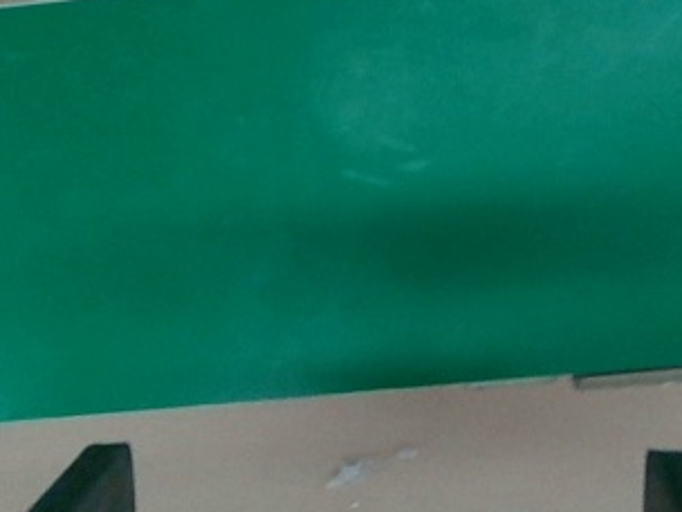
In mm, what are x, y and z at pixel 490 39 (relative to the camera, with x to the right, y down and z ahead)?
(50, -73, 285)

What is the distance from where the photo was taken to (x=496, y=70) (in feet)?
0.941

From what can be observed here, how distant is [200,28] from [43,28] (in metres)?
0.054

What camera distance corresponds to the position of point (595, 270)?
299 mm

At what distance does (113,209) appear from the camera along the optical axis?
318 mm

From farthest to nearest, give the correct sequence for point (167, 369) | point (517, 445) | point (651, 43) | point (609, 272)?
point (517, 445) > point (167, 369) > point (609, 272) > point (651, 43)

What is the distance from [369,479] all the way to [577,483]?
9.4 cm

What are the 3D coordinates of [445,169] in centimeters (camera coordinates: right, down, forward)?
(3.6, -3.0, 29.8)

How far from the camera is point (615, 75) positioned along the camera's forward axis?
0.925 feet

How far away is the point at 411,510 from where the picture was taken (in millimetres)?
410

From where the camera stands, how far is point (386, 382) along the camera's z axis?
1.043 ft

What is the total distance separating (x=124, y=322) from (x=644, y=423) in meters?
0.225

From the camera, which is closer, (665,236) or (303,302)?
(665,236)

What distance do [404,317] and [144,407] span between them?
0.329 ft

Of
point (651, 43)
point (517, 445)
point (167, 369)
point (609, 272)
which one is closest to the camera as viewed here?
point (651, 43)

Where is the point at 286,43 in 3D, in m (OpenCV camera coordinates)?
(-0.018, -0.072, 0.295)

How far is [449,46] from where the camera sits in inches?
11.30

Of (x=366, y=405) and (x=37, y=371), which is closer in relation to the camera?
(x=37, y=371)

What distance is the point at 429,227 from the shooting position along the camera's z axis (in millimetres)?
303

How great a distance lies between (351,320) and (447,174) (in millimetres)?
62

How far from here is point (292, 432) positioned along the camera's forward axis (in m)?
0.408

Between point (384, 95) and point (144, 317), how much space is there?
11.7 centimetres

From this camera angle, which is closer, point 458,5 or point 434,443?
point 458,5
